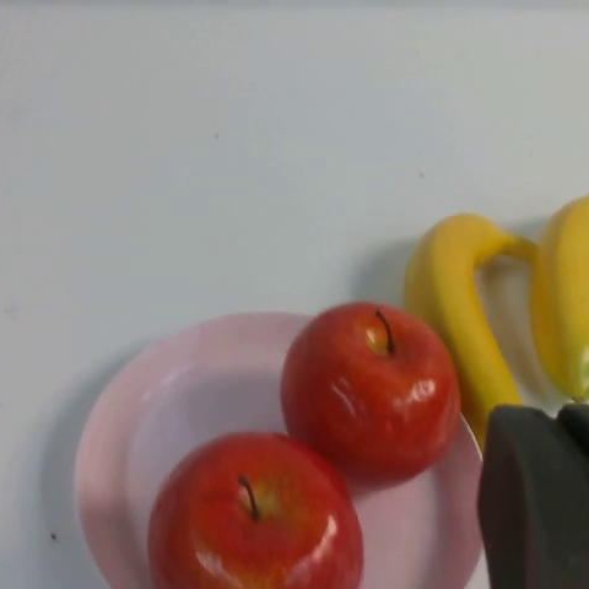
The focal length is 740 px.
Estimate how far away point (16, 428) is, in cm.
36.2
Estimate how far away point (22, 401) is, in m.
0.37
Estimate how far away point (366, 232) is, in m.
0.48
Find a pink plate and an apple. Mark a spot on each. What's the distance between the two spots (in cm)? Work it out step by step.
Pink plate: at (206, 383), depth ≈ 38.1 cm
Apple: at (252, 512), depth ≈ 25.3 cm
Offset across the image ≈ 3.9 cm
Depth offset = 38.1 - 25.3 = 12.8 cm
Total distance = √(offset across the image² + depth offset²) = √(3.9² + 12.8²) = 13.4 cm
